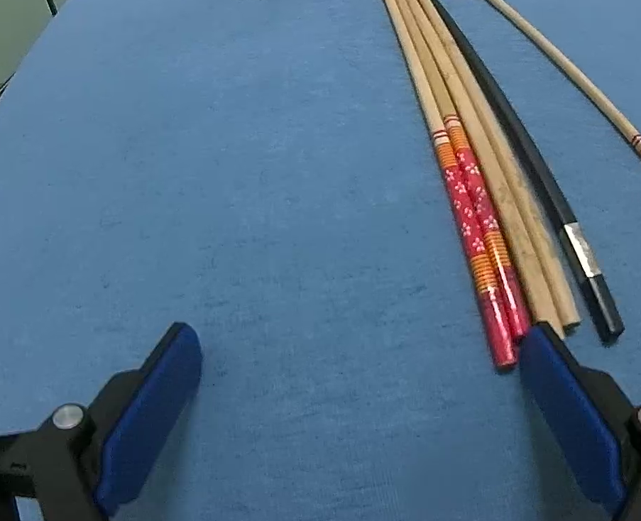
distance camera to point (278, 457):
104mm.
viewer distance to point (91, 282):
134mm.
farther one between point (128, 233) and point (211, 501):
Point (128, 233).
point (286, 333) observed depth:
121mm.
